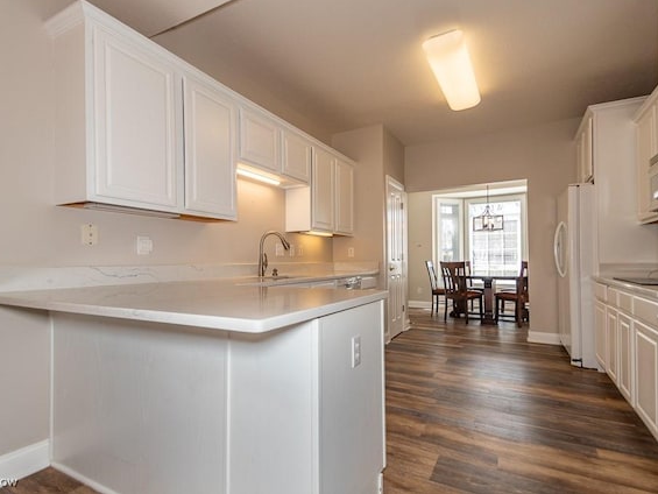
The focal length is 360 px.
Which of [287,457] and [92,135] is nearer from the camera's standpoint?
[287,457]

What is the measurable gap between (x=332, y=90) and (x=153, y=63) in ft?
6.17

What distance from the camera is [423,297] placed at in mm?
7534

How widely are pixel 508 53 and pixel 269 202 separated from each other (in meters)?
2.38

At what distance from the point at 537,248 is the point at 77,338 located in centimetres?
469

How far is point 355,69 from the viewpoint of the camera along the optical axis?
3122 millimetres

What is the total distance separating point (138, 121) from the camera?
6.30 ft

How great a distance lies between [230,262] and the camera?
2.97m

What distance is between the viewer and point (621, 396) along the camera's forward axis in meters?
2.68

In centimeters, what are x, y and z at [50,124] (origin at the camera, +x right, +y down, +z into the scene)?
(-145, -64, 187)

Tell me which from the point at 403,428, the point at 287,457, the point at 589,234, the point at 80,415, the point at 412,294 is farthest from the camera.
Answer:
the point at 412,294

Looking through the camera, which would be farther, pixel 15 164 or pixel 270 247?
pixel 270 247

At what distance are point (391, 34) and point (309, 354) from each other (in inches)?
96.8

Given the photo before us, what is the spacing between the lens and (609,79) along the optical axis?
3.35m

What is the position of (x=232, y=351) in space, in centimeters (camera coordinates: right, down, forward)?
(-34, 36, 125)

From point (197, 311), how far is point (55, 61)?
1.78 metres

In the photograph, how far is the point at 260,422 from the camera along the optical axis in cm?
121

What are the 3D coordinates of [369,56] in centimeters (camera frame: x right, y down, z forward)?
(33, -154, 292)

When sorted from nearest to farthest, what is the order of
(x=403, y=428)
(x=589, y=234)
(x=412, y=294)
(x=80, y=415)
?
1. (x=80, y=415)
2. (x=403, y=428)
3. (x=589, y=234)
4. (x=412, y=294)

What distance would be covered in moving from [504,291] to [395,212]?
108 inches

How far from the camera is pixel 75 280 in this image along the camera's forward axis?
189 centimetres

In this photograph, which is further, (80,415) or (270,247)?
(270,247)

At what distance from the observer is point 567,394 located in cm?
273
